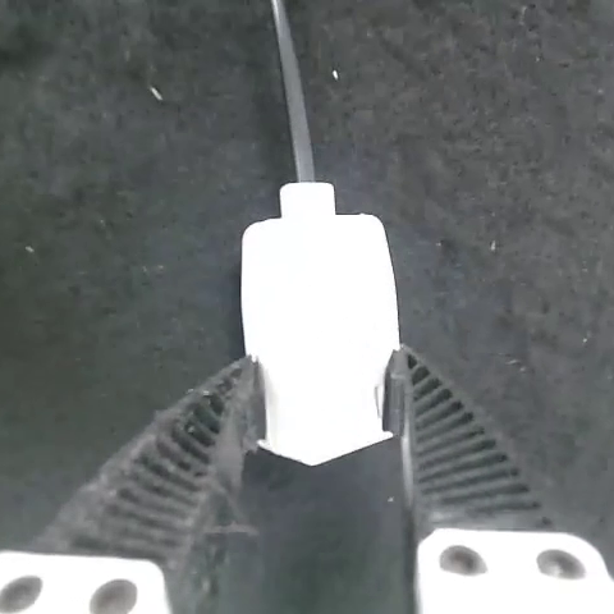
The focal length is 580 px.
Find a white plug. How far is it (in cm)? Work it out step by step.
Location: (319, 308)
Endpoints: (307, 182), (333, 458)
Size in the image = √((333 - 307)² + (458 - 182)²) = 277 px
Real size ≈ 5.7 cm
Distance from the camera = focal length × real size / size in the image = 580 × 5.7 / 277 = 11.9 cm
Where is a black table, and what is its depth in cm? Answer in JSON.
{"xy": [577, 192], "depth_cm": 14.9}
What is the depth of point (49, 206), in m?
0.128
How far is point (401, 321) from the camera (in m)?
0.143
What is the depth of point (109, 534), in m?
0.083
